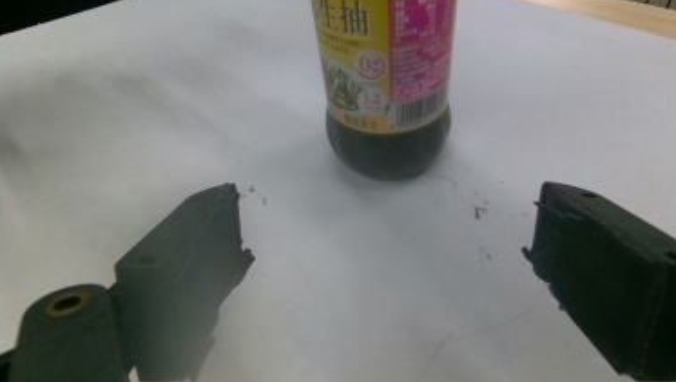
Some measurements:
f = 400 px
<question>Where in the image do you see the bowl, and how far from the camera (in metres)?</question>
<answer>I'd need a view that shows the bowl, and this one doesn't.</answer>
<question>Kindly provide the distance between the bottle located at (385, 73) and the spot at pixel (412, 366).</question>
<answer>My estimate is 0.113 metres.</answer>
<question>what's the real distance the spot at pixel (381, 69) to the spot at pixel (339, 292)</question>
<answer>I'd say 0.094 metres.</answer>
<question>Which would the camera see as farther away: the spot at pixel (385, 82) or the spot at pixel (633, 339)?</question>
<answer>That would be the spot at pixel (385, 82).</answer>
